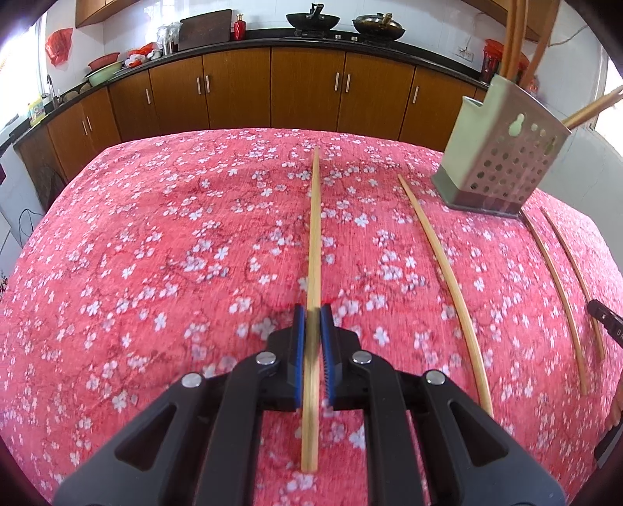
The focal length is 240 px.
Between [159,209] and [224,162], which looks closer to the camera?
[159,209]

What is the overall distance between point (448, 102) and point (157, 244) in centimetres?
150.6

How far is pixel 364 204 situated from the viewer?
0.19 m

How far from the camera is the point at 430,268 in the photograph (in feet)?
0.51

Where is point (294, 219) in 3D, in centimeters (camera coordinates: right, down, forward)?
(-1.1, -2.5, 17.3)

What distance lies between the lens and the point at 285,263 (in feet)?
0.49

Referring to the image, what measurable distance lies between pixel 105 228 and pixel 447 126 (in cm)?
157.7

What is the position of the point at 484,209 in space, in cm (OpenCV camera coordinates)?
(18.9, -4.9, 20.7)

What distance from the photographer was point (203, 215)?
0.17m

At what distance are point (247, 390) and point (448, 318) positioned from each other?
126mm

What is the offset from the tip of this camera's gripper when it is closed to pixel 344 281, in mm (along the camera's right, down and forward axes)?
(21, -18, 13)

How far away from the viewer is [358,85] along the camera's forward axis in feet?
3.29

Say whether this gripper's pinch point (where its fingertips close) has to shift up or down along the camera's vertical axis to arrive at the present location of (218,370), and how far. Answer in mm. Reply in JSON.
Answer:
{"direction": "down", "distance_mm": 24}

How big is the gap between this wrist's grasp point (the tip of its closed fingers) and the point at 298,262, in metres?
0.04

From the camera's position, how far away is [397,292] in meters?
0.14

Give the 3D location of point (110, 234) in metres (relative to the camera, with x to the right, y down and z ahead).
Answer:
(-0.171, -0.017, 0.151)

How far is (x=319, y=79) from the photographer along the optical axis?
3.259 ft

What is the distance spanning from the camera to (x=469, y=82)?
864mm

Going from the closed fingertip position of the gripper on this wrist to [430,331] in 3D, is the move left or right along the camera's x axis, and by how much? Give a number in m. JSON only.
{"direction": "right", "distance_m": 0.072}

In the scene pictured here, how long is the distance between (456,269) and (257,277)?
0.464ft

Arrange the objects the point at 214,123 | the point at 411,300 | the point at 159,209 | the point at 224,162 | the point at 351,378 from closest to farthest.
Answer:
the point at 351,378, the point at 411,300, the point at 159,209, the point at 224,162, the point at 214,123

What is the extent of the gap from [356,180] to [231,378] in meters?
0.19

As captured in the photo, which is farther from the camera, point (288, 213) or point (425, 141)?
point (425, 141)

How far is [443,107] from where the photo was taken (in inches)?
40.30

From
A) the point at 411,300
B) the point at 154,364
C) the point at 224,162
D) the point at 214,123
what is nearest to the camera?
the point at 154,364

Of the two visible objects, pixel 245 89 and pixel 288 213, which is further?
pixel 245 89

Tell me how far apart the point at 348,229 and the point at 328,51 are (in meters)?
1.21
